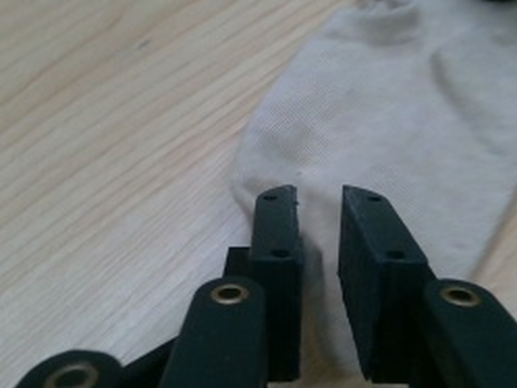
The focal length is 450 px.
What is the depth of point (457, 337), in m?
0.061
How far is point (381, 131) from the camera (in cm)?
14.0
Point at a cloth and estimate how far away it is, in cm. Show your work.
Location: (407, 111)
Opposite edges: (274, 87), (507, 206)
Apparent span = √((507 − 274)² + (206 − 87)²) = 262 px
Actual span ≈ 8.2 cm
Depth = focal length × actual span / apparent span = 450 × 8.2 / 262 = 14.1 cm
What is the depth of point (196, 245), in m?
0.135
